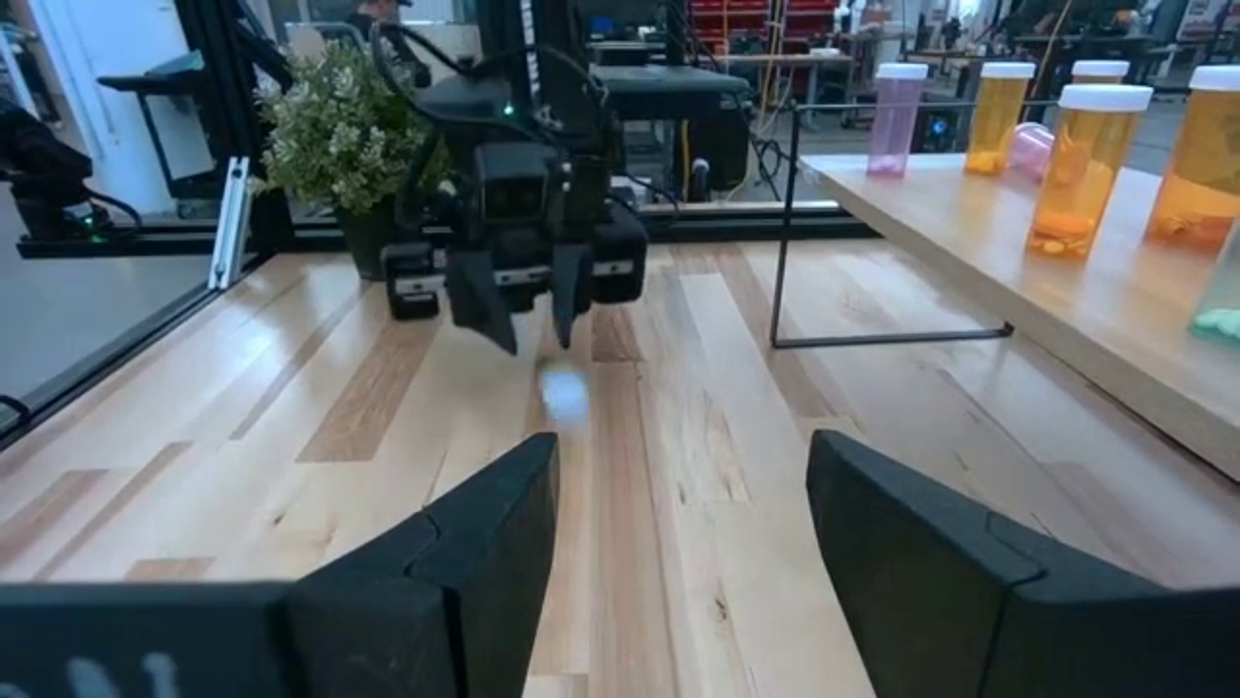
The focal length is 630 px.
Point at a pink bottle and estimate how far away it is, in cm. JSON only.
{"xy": [901, 76], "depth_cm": 35.5}
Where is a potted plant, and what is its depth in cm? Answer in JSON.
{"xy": [345, 136], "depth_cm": 52.7}
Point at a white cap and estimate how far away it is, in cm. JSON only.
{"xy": [1091, 97], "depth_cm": 22.4}
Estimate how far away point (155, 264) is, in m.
0.700
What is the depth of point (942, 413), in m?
0.415
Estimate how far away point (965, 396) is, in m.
0.435
